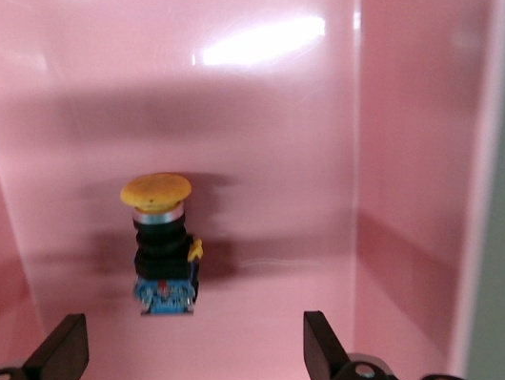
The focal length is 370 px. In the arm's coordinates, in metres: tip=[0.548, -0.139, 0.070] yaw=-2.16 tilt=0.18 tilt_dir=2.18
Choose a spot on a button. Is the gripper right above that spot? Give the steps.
Button: at (163, 244)
Going straight down, the gripper lands at: (210, 247)
Gap right in the image: about -0.024 m
Gap up in the image: about 0.015 m
Image right, in the arm's axes = (cos(yaw), sin(yaw)) = (cos(-2.16), sin(-2.16)) = (-0.556, -0.831)
Image up, in the arm's axes = (-sin(yaw), cos(yaw)) = (0.831, -0.556)
Move = gap right * image right + gap up * image up = -0.024 * (-0.556, -0.831) + 0.015 * (0.831, -0.556) = (0.026, 0.012) m
Goal = tip + move = (0.548, -0.139) + (0.026, 0.012) = (0.574, -0.127) m
Length of the move = sqrt(0.026^2 + 0.012^2) = 0.029 m
Lined up (within 0.02 m)? 0.029 >= 0.02, so no
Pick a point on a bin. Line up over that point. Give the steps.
Bin: at (409, 148)
Going straight down, the gripper lands at: (210, 247)
Gap right in the image: about 0.094 m
Gap up in the image: about 0.073 m
Image right, in the arm's axes = (cos(yaw), sin(yaw)) = (cos(-2.16), sin(-2.16)) = (-0.556, -0.831)
Image up, in the arm's axes = (-sin(yaw), cos(yaw)) = (0.831, -0.556)
Move = gap right * image right + gap up * image up = 0.094 * (-0.556, -0.831) + 0.073 * (0.831, -0.556) = (0.008, -0.119) m
Goal = tip + move = (0.548, -0.139) + (0.008, -0.119) = (0.556, -0.258) m
Length of the move = sqrt(0.008^2 + (-0.119)^2) = 0.119 m
Lined up to begin with (within 0.02 m)? 0.119 >= 0.02, so no
